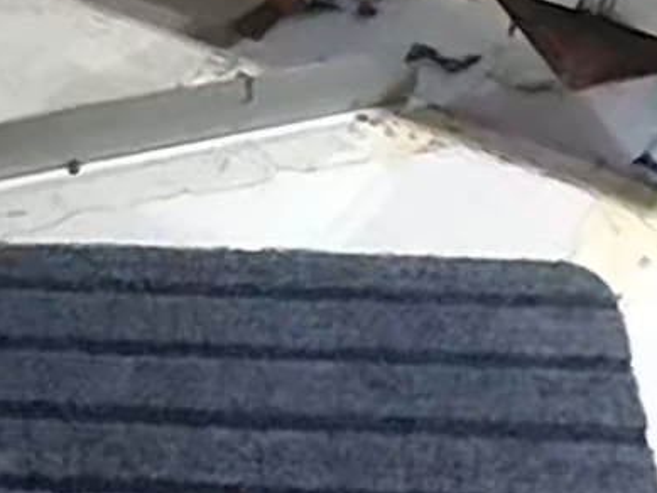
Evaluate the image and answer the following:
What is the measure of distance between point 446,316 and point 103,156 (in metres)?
0.21

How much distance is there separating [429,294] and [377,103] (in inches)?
5.49

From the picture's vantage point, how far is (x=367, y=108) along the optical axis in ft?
2.06

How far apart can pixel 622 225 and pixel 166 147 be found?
24.1 cm

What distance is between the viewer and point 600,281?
0.55m

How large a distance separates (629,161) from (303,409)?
24.4 centimetres

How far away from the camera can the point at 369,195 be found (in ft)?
1.91

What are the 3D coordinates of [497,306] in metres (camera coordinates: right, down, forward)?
(0.078, 0.028, 0.536)

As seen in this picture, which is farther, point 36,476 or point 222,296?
point 222,296

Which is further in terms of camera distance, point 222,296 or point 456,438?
point 222,296

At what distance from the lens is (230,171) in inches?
23.45

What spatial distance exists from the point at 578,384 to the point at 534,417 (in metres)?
0.03

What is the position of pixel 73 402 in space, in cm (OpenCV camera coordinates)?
(-11.3, 6.9, 49.1)

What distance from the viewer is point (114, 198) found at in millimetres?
583

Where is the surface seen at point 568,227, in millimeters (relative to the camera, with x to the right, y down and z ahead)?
(119, -10, 575)

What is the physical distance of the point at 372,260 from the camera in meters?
0.55

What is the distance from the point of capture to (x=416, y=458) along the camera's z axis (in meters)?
0.48

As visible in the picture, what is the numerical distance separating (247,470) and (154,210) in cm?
16.7

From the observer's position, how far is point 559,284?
547 mm

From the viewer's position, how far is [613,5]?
1.871ft
